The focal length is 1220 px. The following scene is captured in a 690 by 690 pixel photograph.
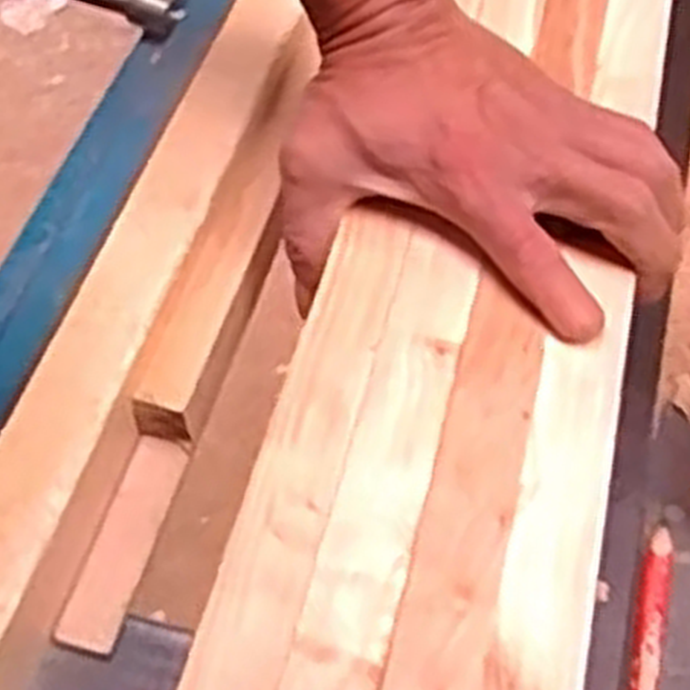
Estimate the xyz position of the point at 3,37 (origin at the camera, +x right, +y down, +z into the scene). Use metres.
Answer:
(-0.540, -0.488, 1.922)

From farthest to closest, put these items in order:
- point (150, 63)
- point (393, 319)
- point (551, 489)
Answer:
point (150, 63), point (393, 319), point (551, 489)

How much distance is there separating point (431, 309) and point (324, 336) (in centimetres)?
4.0

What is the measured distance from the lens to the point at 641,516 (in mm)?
491

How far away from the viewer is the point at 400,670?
371mm

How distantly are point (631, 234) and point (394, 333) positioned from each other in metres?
0.095

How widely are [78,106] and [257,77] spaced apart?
4.760 feet

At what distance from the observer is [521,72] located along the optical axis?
476mm

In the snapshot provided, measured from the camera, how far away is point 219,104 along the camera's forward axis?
1.759 feet

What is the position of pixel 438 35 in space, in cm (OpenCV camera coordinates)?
(3.7, -12.2, 47.0)

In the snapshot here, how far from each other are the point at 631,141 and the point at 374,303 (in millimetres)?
118

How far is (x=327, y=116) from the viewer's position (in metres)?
0.462

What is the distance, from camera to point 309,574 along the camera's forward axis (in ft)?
1.273

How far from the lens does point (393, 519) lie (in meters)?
0.399

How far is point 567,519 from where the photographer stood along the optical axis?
39.8cm

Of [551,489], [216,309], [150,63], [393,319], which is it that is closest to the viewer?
[551,489]

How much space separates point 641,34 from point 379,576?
11.43 inches

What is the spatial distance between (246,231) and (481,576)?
0.200 metres

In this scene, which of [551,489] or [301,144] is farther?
[301,144]

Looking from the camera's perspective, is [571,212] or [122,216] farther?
[122,216]

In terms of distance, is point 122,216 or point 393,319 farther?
point 122,216

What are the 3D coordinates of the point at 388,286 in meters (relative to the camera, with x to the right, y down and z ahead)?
(0.016, -0.022, 0.453)

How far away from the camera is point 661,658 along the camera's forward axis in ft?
1.495
